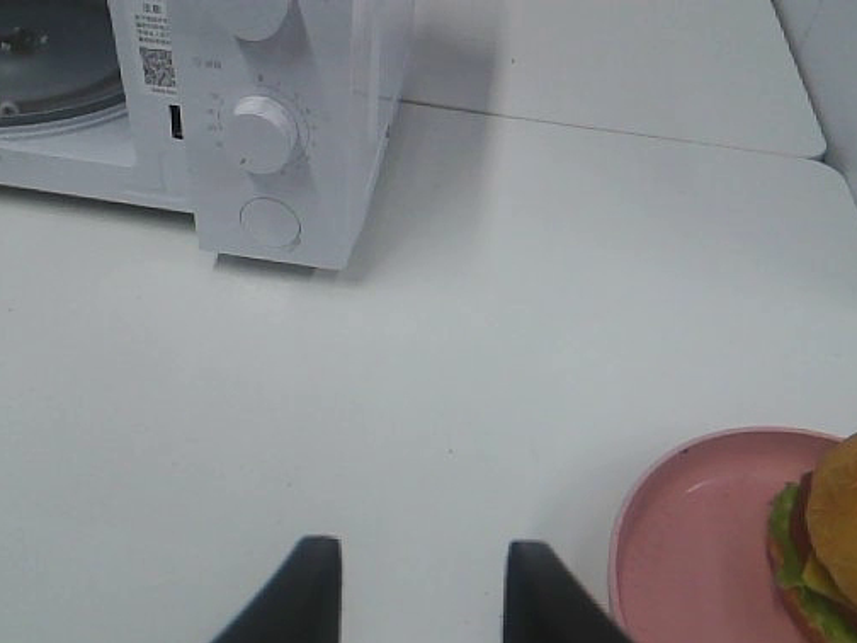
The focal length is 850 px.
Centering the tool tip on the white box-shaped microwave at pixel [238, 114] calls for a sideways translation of 0.090 m to the left.
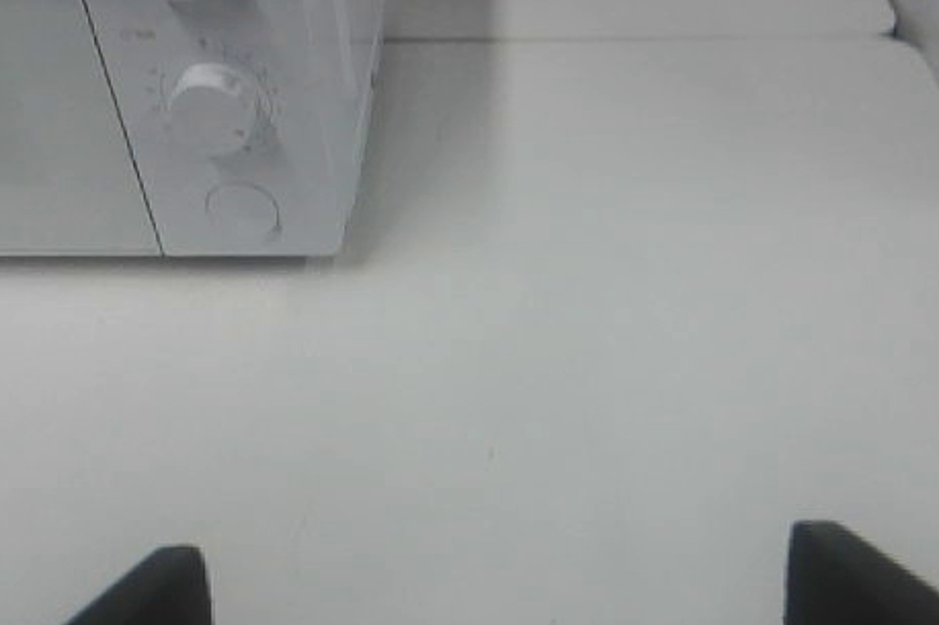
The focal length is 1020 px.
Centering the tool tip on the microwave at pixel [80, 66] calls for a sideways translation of 0.169 m to the left.
